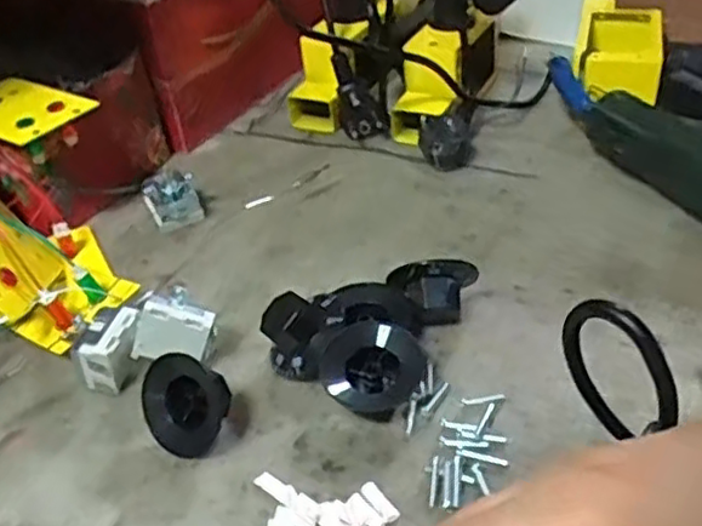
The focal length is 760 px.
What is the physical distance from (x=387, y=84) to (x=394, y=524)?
356 millimetres

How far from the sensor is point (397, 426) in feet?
1.17

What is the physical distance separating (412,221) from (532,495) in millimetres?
305

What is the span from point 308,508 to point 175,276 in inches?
8.04

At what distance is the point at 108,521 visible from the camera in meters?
0.33

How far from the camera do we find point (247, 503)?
0.33m

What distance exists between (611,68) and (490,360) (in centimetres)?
27.7

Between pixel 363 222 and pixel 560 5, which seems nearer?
pixel 363 222

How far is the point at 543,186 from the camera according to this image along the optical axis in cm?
51.5

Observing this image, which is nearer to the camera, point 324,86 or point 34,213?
point 34,213

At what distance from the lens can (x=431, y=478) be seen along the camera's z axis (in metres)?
0.33

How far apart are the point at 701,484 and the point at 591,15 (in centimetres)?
51.5

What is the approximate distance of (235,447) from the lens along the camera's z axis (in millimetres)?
358

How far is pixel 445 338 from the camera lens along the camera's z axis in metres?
0.40

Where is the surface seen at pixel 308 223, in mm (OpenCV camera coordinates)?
(-28, -26, 501)

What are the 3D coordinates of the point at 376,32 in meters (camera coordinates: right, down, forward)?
(0.017, -0.156, 0.522)

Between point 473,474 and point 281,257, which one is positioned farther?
point 281,257

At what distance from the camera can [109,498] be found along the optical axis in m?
0.34

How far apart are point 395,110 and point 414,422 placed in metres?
0.28

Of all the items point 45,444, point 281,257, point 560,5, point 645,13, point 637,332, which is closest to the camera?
point 637,332

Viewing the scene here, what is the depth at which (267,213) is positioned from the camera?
511mm

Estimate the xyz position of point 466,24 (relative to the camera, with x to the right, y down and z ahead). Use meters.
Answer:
(0.084, -0.174, 0.565)

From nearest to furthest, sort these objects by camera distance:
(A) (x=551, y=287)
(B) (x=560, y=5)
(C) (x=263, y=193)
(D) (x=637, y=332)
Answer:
(D) (x=637, y=332), (A) (x=551, y=287), (C) (x=263, y=193), (B) (x=560, y=5)
